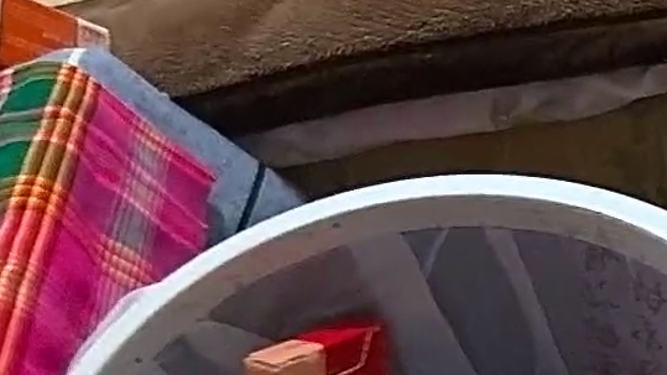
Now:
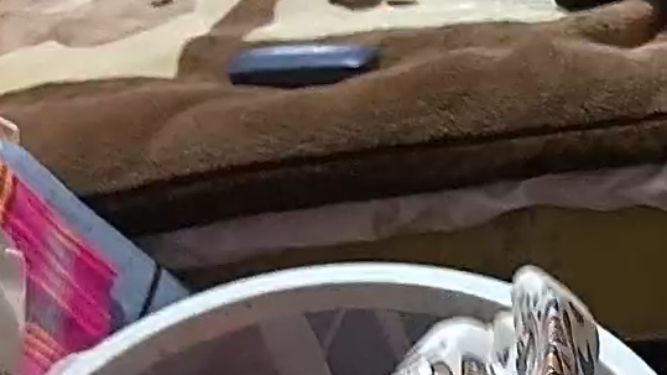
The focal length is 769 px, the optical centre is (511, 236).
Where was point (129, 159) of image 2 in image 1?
[225, 54]
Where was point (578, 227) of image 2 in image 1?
out of view
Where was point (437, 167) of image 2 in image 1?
[559, 52]
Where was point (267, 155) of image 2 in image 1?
[373, 43]
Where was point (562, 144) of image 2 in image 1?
out of view
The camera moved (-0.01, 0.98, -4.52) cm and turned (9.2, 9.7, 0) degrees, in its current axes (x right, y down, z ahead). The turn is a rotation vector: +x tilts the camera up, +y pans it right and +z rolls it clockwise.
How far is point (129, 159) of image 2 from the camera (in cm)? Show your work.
Same point in image 1: (225, 54)
Lens distortion: too large to triangulate
Depth: about 55.1 cm
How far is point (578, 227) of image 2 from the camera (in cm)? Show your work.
Same point in image 1: out of view, so can't triangulate
Depth: about 59.7 cm
